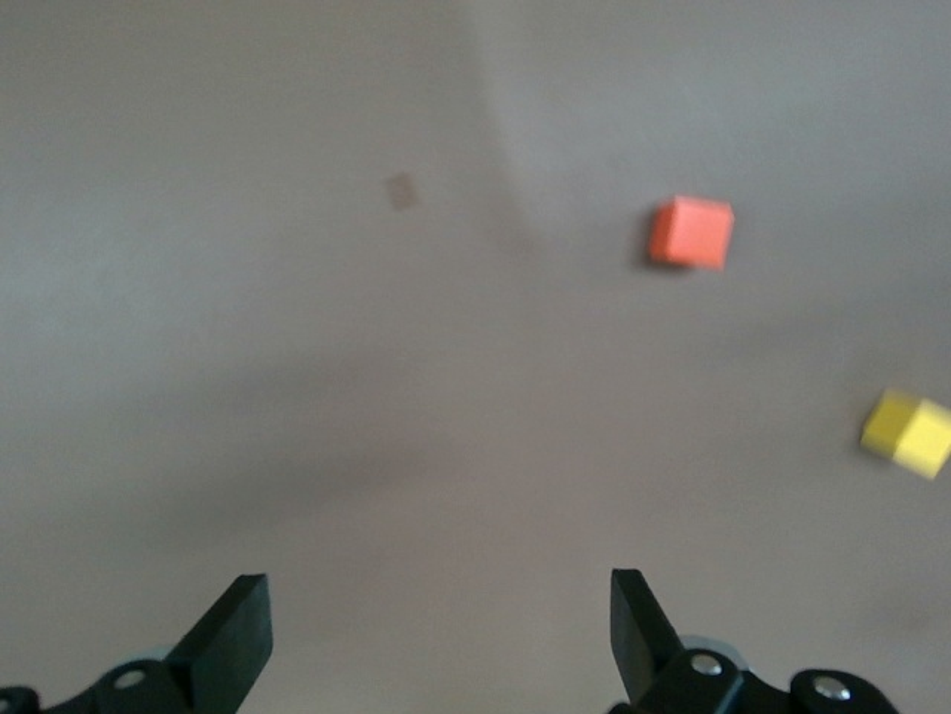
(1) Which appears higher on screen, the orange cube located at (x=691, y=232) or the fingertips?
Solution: The orange cube located at (x=691, y=232)
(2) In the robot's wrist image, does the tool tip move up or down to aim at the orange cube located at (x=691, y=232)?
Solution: Up
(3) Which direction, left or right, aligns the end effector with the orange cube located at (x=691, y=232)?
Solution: Right
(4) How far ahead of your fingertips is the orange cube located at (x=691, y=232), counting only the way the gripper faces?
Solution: 33.6 cm
